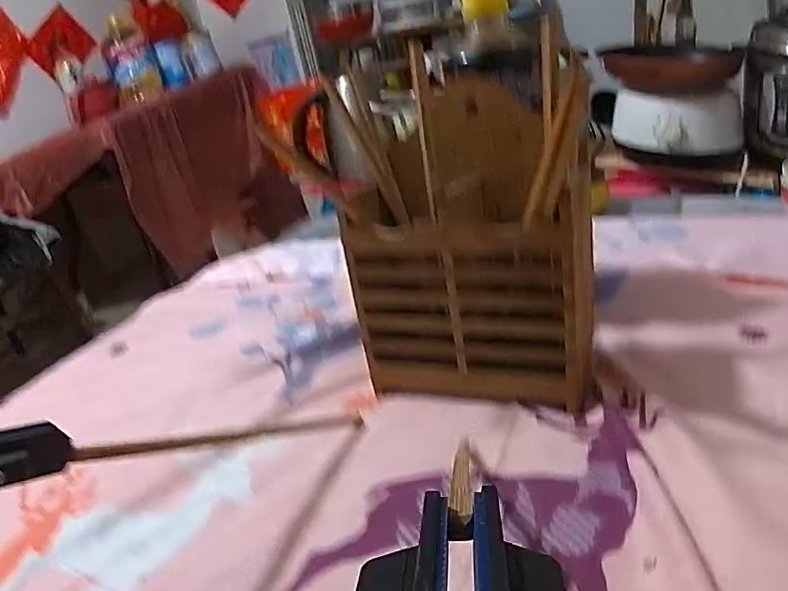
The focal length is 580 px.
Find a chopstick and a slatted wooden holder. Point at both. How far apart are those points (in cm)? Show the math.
Chopstick: pixel (317, 423), depth: about 37.1 cm
Slatted wooden holder: pixel (474, 304), depth: about 33.9 cm
Difference in the image plane: about 12.6 cm
Depth difference = 37.1 - 33.9 = 3.2 cm
Straight-line distance = sqrt(difference in the image plane^2 + depth difference^2) = sqrt(12.6^2 + 3.2^2) = 13.0 cm
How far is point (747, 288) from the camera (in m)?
0.448
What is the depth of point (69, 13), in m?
1.917
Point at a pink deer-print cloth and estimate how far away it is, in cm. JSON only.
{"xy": [772, 503], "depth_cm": 24.5}
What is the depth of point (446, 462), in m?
0.319
